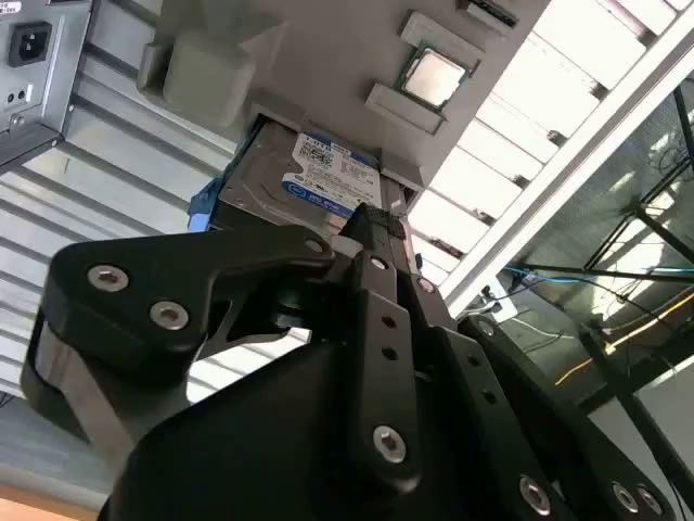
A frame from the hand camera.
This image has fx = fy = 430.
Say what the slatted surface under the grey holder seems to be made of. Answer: Metal, probably aluminium
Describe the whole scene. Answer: A black robotic gripper with several jointed fingers reaches toward a hard drive seated in a grey holder, with a square metallic chip in a nearby slot. The holder rests on a pale slatted surface, and part of a metal box with a power socket is at the upper left. Beyond the surface's edge, dark frame bars and loose cables are visible over a grey floor.
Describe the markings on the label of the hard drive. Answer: The label is white with blue areas, small printed text and a square barcode-like code.
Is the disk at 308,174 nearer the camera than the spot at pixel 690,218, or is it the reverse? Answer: disk at 308,174
